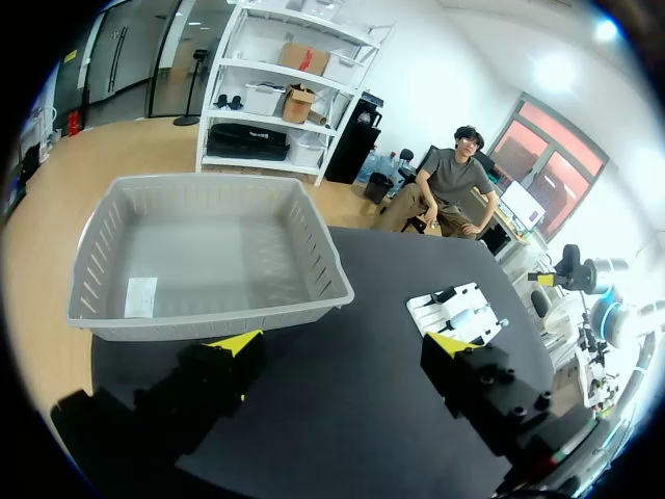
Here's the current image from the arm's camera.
Going straight from the surface at (392, 402) to the surface at (247, 203) covers 0.374 m.
The range from the camera to the surface at (166, 315) is 0.192 m.
From the viewpoint of this photo, the surface at (344, 316) is 0.301 m away.
The surface at (247, 203) lies at roughly 0.338 m from the camera.
